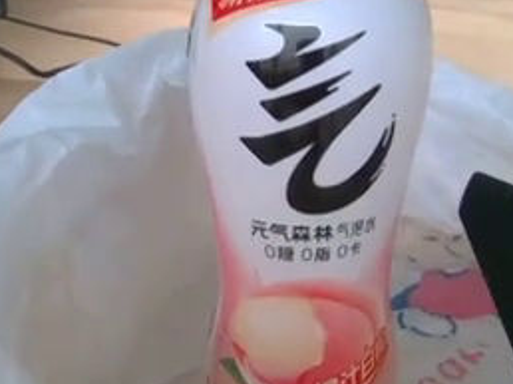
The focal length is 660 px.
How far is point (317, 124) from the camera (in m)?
0.145
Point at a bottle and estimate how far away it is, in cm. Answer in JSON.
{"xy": [313, 42], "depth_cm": 13.7}
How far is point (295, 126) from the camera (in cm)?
14.6
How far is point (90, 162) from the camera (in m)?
0.218
